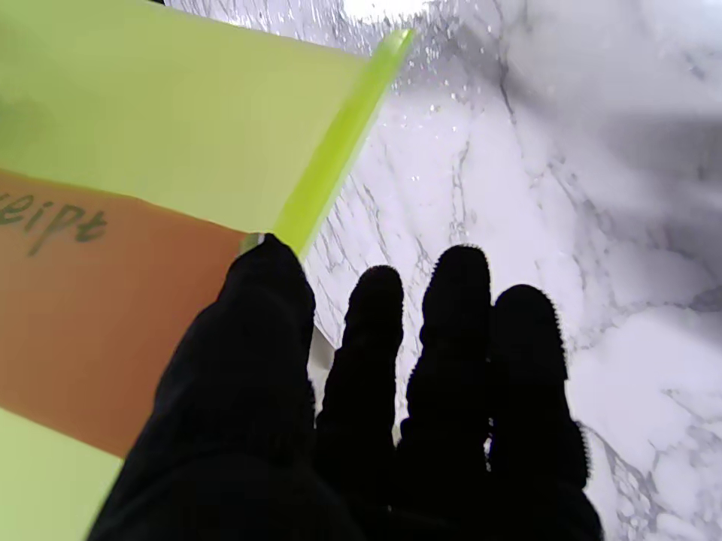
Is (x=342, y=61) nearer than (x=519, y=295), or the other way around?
(x=519, y=295)

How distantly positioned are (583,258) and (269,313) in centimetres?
15.0

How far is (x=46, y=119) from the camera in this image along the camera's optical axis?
0.541ft

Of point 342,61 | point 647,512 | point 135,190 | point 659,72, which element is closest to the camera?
point 659,72

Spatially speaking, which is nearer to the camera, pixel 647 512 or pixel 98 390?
pixel 98 390

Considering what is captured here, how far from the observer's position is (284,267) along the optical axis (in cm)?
10.1

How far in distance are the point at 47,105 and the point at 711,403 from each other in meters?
0.288

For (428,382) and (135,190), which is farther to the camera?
(135,190)

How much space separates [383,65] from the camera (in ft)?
0.574

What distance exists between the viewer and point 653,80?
135 mm

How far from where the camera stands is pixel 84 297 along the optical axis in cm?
13.3

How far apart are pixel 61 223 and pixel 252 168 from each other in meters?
0.074

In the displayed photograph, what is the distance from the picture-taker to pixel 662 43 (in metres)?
0.129

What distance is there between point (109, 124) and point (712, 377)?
249 millimetres

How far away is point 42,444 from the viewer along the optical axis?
0.117 m

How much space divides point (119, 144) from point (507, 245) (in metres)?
0.184

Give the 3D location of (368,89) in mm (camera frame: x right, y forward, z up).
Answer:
(2, 170, 73)

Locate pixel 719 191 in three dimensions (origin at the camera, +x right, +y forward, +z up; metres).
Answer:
(0.107, 0.131, 0.023)

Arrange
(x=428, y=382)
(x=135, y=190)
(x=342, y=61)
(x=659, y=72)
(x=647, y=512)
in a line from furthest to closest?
(x=647, y=512)
(x=342, y=61)
(x=135, y=190)
(x=659, y=72)
(x=428, y=382)

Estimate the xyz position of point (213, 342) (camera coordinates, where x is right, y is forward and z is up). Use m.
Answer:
(-0.027, 0.074, -0.013)

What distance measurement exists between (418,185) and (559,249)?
0.101 metres

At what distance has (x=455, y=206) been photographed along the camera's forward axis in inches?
9.47

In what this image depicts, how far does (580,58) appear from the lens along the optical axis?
0.151m
